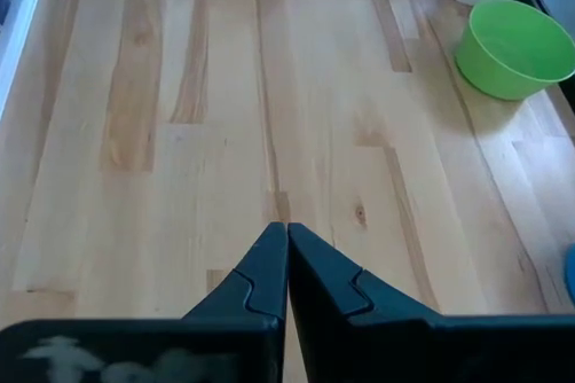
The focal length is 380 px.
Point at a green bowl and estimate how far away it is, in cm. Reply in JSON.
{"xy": [517, 55], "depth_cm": 42.8}
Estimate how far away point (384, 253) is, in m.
0.299
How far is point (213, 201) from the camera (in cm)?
29.8
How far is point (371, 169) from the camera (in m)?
0.335
